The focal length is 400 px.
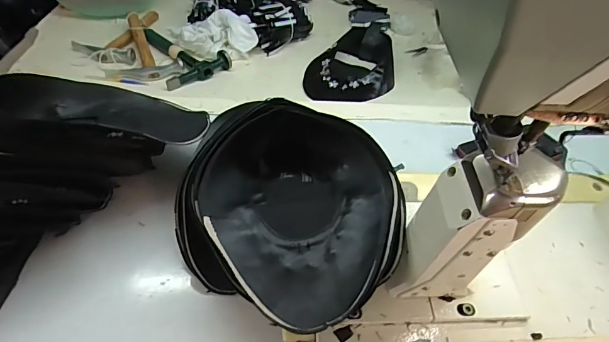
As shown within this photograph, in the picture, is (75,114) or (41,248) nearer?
(41,248)

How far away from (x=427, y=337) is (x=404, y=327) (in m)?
0.022

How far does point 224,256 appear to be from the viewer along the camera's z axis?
1.171 feet

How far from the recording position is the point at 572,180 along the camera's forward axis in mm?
514

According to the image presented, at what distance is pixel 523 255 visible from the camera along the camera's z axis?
42.8cm

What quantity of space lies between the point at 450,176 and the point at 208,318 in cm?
25.3

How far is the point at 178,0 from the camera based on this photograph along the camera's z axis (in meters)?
0.966

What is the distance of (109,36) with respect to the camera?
2.752ft

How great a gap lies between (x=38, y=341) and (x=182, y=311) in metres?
0.121

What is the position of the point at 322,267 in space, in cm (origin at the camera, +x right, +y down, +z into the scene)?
(1.6, 8.7, 35.9)

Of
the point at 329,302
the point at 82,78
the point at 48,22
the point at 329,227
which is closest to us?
the point at 329,302

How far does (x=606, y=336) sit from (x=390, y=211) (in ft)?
0.798

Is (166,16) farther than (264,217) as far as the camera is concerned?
Yes

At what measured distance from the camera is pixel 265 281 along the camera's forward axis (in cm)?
35.4

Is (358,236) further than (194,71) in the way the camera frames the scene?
No

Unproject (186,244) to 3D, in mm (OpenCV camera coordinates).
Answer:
(-119, 74, 400)

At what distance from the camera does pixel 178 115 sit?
50.0 centimetres

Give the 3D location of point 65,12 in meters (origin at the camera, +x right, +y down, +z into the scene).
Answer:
(-0.553, -0.367, 0.918)

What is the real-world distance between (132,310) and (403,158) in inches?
15.09

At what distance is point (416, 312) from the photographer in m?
0.382

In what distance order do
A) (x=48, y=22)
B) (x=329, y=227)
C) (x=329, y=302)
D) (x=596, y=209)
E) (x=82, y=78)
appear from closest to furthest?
(x=329, y=302)
(x=329, y=227)
(x=596, y=209)
(x=82, y=78)
(x=48, y=22)

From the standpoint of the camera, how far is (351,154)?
0.447 meters

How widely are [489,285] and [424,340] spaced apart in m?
0.090
